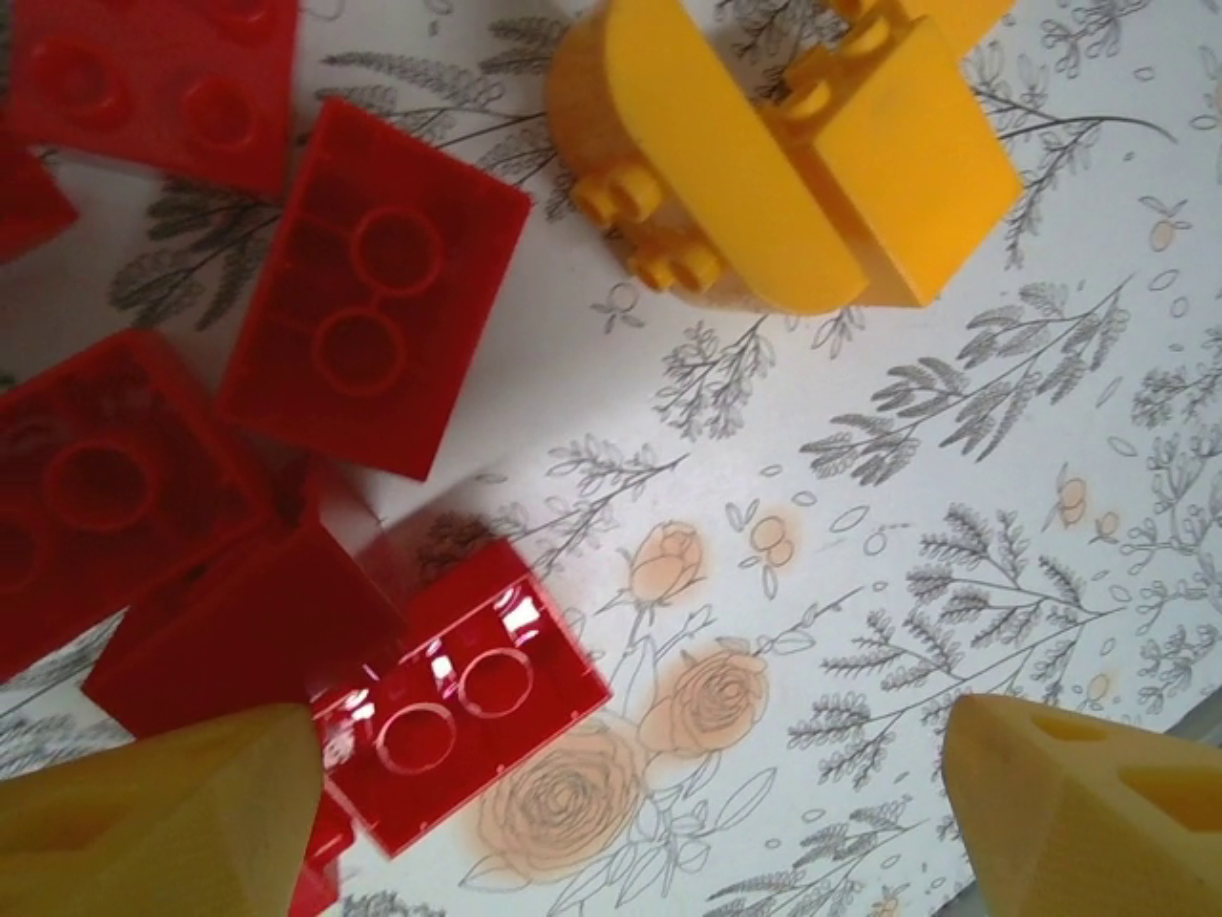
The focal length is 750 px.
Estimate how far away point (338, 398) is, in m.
0.11
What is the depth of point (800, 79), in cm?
13.6
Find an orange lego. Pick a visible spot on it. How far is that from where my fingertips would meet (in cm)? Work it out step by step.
Where the fingertips would meet: at (631, 732), depth ≈ 9.4 cm
Orange lego: at (884, 132), depth ≈ 12.5 cm
Ahead = object depth - fingertip depth = 12.5 - 9.4 = 3.1 cm
Right of the fingertips ≈ 4.3 cm
Down from the fingertips ≈ -9.0 cm
Straight-line distance = sqrt(ahead^2 + right^2 + down^2) = sqrt(3.1^2 + 4.3^2 + (-9.0)^2) = 10.4 cm
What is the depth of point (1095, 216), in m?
0.19
